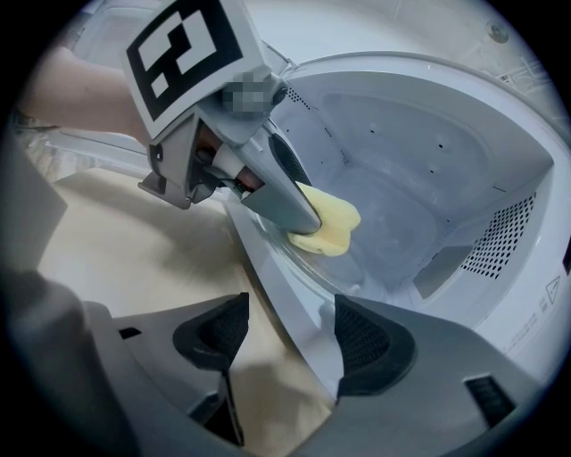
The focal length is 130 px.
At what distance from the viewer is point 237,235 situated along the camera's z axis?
0.182 m

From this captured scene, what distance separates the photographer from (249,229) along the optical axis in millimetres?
136

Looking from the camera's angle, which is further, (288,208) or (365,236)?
(365,236)

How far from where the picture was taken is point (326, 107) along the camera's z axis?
0.169 meters

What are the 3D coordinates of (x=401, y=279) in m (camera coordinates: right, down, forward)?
(0.219, 0.098, 0.203)

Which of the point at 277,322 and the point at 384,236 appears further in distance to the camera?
the point at 384,236

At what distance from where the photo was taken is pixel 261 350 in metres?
0.085

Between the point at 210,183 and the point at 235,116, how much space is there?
6.6cm

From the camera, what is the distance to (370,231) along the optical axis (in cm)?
28.9

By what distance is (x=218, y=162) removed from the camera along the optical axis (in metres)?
0.094

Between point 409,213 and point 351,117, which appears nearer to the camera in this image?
point 351,117

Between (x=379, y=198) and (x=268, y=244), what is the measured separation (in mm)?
292

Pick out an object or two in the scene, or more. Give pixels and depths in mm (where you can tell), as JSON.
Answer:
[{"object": "vent grille", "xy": [504, 236]}, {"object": "cloth", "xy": [327, 228], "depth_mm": 135}, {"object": "plate", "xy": [361, 260], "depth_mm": 251}]

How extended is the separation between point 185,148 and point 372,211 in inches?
13.66

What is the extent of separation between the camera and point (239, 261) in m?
0.149

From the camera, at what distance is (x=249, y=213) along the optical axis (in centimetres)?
14.0

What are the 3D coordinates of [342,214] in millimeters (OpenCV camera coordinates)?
(56, -14, 132)

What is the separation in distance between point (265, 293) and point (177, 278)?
0.085 m
